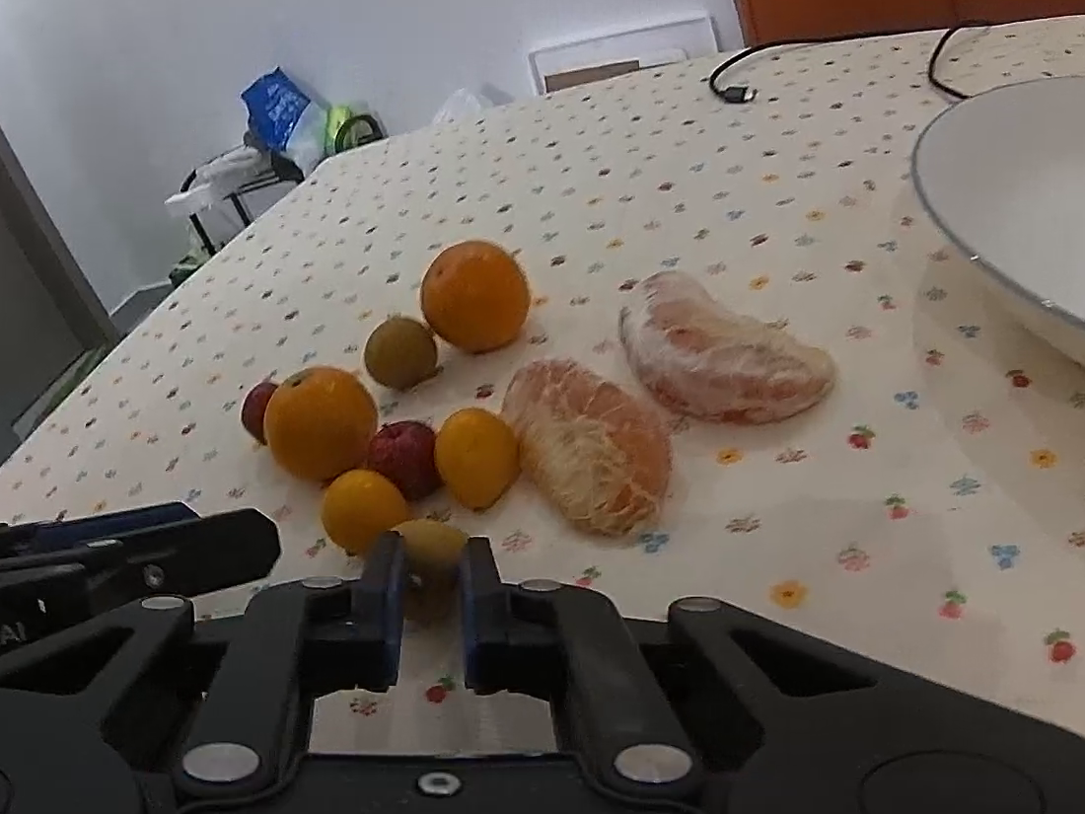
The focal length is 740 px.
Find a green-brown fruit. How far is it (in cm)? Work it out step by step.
Pixel: (398, 352)
Edges: (364, 352), (437, 352)
Size in the image = 437 - 364 = 73 px
Physical size ≈ 2.7 cm
Depth = focal length * physical size / size in the image = 740 * 2.7 / 73 = 27.4 cm
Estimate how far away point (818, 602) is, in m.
0.140
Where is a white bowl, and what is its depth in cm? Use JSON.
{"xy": [1056, 237], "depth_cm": 18.6}
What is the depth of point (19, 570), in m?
0.117
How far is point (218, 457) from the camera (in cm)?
28.5
